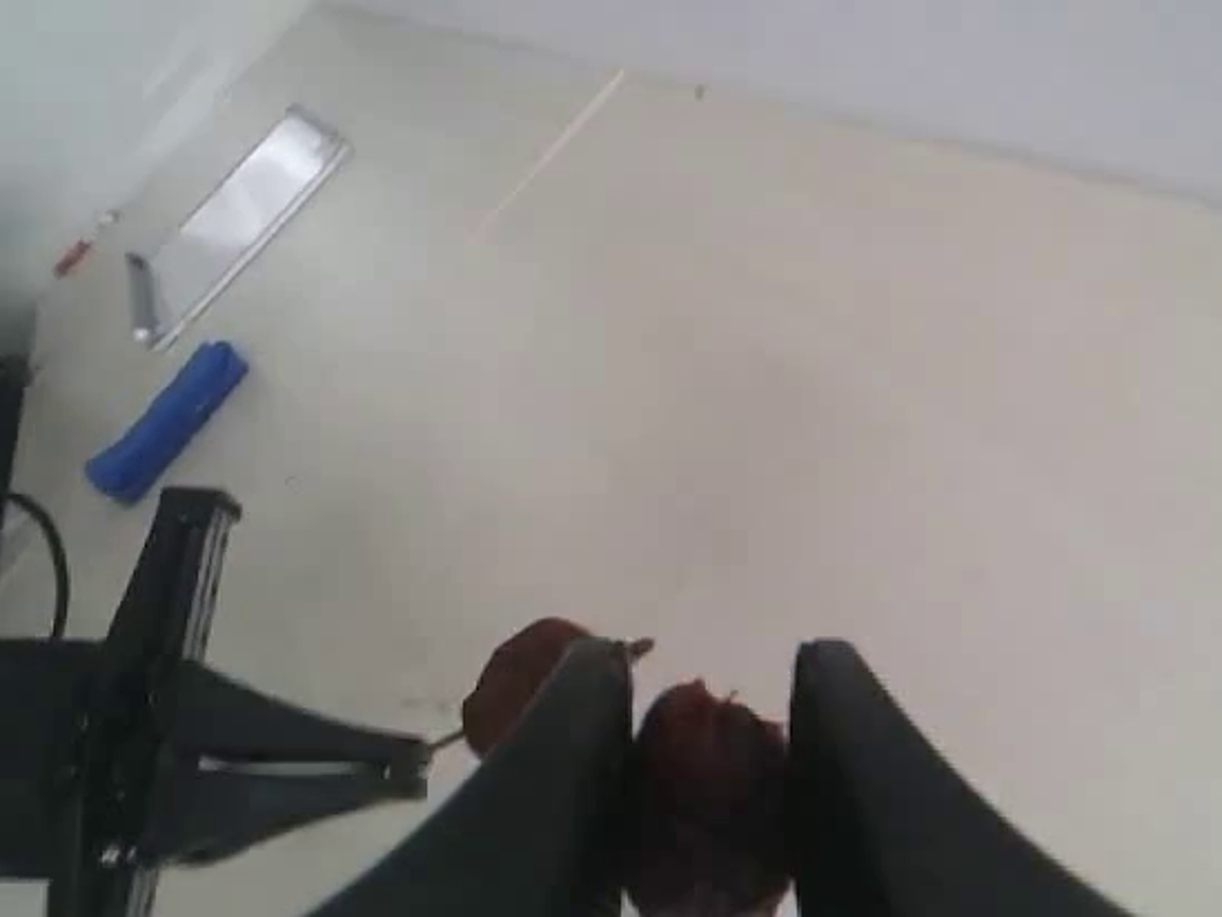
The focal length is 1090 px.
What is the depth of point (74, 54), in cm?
158.3
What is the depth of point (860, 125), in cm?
57.6
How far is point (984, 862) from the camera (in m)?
0.076
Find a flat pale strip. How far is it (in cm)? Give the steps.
Pixel: (234, 225)
Edge pixels: (134, 318), (323, 129)
Size in the image = √((323 − 134)² + (318 − 129)²) = 267 px
Physical size ≈ 28.9 cm
Distance from the camera = focal length × physical size / size in the image = 1090 × 28.9 / 267 = 118.0 cm
